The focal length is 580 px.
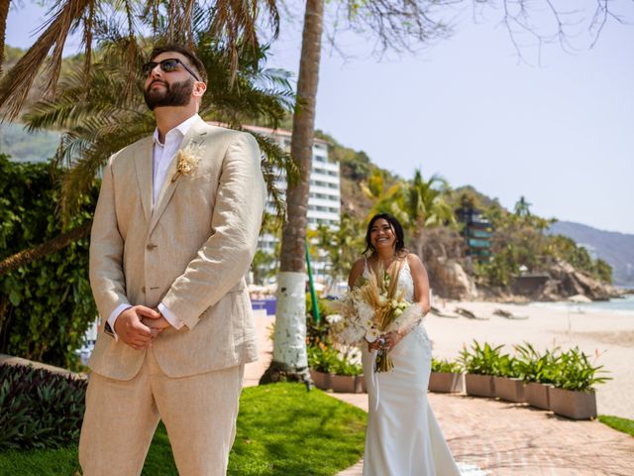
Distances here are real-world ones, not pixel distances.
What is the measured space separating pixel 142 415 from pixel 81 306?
643 cm

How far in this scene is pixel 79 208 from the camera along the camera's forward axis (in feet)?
25.9

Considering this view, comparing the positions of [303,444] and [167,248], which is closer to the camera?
[167,248]

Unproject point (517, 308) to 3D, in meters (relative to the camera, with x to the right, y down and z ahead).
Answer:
(22.26, 7.86, 64.12)

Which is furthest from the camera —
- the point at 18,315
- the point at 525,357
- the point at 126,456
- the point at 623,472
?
the point at 525,357

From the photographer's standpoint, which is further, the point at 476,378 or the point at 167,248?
the point at 476,378

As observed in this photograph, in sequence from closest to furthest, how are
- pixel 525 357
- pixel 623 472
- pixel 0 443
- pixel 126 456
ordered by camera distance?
1. pixel 126 456
2. pixel 0 443
3. pixel 623 472
4. pixel 525 357

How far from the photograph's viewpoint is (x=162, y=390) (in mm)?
2287

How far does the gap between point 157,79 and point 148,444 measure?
1.58 metres

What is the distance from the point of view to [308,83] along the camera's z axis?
9656 millimetres

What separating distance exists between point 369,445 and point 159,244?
3.25 meters

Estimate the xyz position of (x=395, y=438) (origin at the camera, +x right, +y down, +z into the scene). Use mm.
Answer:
(669, 1703, 4906)

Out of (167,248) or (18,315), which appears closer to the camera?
(167,248)

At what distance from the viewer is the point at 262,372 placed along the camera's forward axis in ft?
42.8

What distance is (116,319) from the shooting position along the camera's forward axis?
89.2 inches

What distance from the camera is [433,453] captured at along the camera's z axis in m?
5.05

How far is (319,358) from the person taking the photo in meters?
11.7

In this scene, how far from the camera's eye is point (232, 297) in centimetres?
242

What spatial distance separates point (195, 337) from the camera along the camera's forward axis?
229 cm

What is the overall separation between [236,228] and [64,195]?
18.2ft

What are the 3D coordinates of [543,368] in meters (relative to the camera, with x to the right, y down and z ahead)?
(3.71, 2.14, 9.48)

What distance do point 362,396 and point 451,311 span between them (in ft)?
125

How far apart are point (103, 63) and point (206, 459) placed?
24.1 feet
